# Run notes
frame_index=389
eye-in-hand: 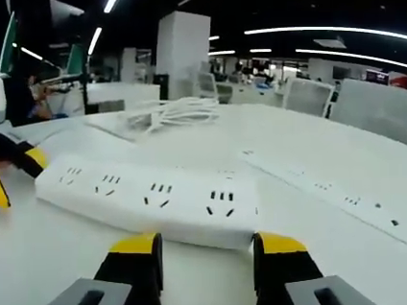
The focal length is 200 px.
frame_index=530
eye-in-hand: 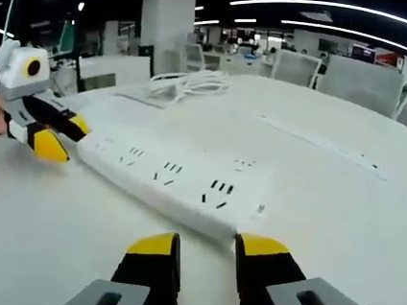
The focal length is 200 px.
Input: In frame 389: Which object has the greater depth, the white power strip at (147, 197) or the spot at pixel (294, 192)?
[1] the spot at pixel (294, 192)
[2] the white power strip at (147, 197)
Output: 1
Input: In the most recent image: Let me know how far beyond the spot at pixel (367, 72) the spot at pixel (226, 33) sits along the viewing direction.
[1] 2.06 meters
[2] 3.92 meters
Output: 2
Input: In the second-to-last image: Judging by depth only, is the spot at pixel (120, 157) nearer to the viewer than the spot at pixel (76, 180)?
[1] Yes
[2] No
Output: 2
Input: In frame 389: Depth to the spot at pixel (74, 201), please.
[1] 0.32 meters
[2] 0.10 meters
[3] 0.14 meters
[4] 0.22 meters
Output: 3
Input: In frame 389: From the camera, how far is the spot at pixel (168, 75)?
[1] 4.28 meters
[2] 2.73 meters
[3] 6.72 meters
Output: 1
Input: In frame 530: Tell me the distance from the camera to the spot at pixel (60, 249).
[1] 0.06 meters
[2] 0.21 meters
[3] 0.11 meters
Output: 3
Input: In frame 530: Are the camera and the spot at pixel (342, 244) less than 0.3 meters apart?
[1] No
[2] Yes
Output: 2
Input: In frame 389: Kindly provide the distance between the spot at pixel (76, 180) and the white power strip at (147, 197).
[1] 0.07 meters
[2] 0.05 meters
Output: 1
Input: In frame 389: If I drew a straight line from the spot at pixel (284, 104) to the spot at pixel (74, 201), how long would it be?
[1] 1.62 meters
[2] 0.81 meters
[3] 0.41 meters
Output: 1
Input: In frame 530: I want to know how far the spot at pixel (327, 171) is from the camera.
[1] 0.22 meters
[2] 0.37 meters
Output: 1
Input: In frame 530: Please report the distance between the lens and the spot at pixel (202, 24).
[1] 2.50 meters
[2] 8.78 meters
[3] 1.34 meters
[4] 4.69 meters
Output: 4
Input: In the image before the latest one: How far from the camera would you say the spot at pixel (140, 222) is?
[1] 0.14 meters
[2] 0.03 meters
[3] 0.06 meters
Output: 1
